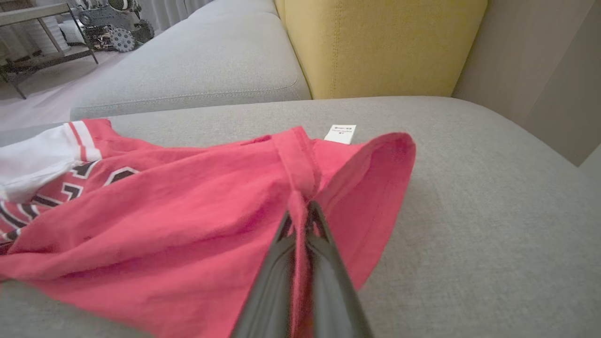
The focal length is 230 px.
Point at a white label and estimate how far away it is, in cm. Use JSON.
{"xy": [339, 135], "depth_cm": 27.4}
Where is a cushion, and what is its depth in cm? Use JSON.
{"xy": [219, 60], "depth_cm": 56.9}
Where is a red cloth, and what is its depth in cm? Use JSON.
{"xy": [144, 251], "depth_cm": 13.1}
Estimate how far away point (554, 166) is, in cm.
24.2
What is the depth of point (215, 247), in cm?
13.5
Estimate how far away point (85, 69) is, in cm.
181.1
